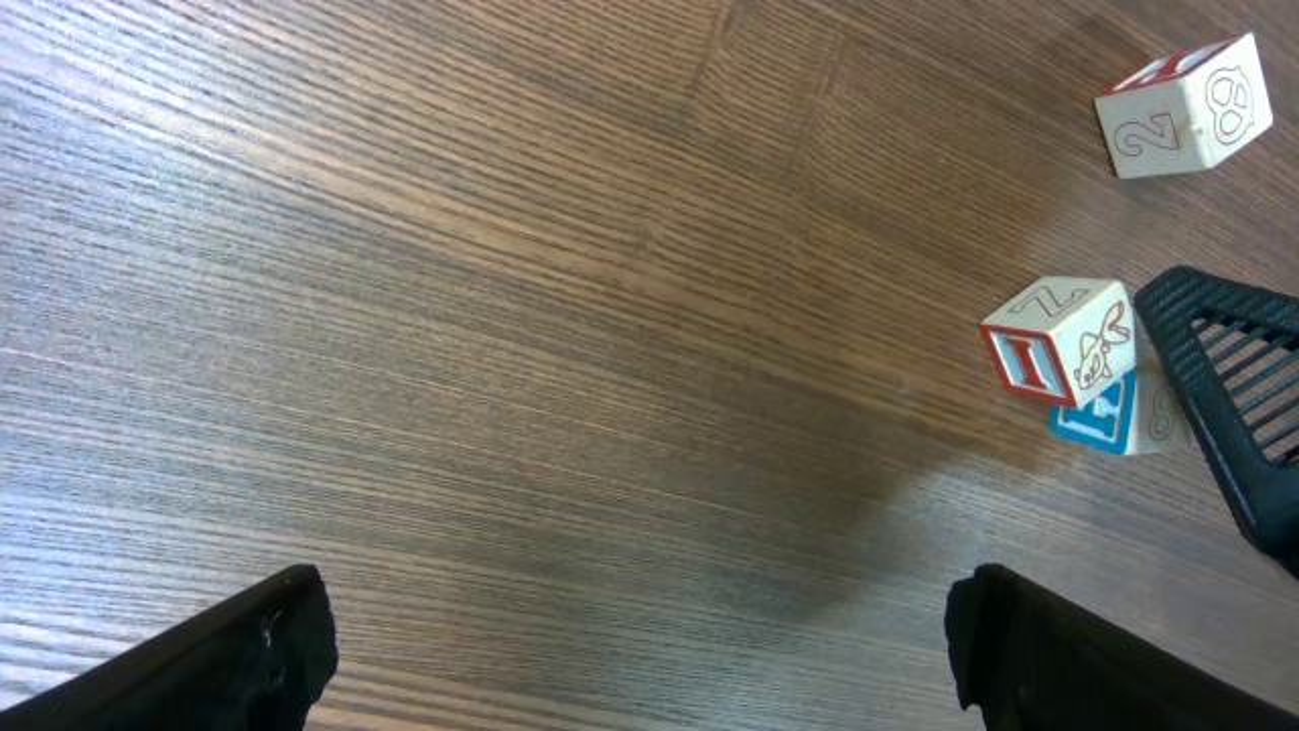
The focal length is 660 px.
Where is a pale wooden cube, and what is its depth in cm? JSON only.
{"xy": [1184, 112], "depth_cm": 19.7}
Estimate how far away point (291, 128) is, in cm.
15.9
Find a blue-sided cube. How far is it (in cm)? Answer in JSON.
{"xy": [1092, 425], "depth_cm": 21.9}
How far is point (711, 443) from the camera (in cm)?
20.4
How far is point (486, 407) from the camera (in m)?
0.184
